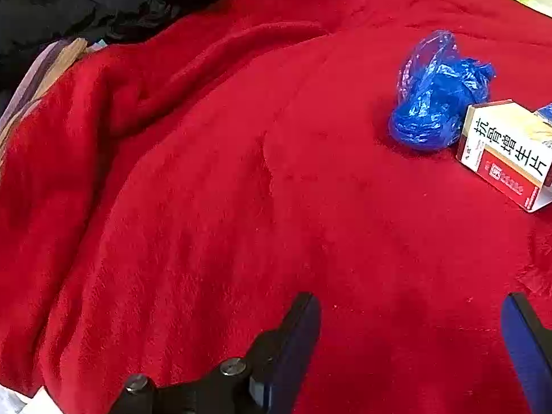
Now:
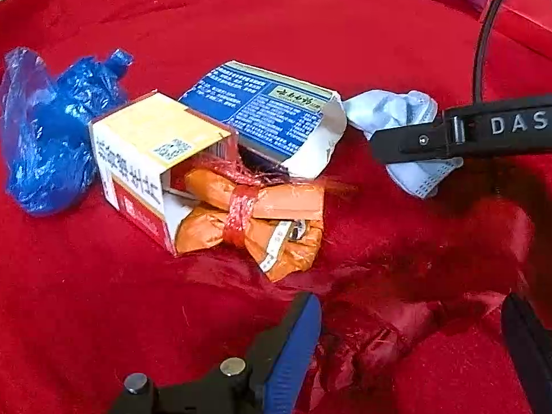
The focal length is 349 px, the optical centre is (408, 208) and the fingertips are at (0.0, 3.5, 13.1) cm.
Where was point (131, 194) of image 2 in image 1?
[506, 164]
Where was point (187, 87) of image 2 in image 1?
[534, 106]
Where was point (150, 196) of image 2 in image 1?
[534, 169]
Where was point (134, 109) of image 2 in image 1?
[505, 108]
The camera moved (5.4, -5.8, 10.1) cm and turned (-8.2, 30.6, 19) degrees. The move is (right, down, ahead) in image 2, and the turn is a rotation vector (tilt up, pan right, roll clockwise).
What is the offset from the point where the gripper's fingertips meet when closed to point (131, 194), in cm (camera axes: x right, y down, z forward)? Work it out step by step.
Same point in image 1: (506, 164)
Lens distortion: too large to triangulate
Depth by eye ≈ 12.4 cm
Right of the camera ≈ -12.9 cm
Down from the camera ≈ -0.7 cm
Offset = (right, down, depth) - fingertips = (-12.9, -0.7, 12.4) - (0.0, 3.5, 13.1) = (-12.9, -4.2, -0.7) cm
Would closing now pinch that exact spot? no
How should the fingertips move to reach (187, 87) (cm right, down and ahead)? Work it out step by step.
Same point in image 1: (534, 106)
Lens distortion: too large to triangulate
Depth by eye ≈ 21.1 cm
Right of the camera ≈ -16.5 cm
Down from the camera ≈ -9.1 cm
Offset = (right, down, depth) - fingertips = (-16.5, -9.1, 21.1) - (0.0, 3.5, 13.1) = (-16.5, -12.6, 8.0) cm
Would closing now pinch that exact spot? no
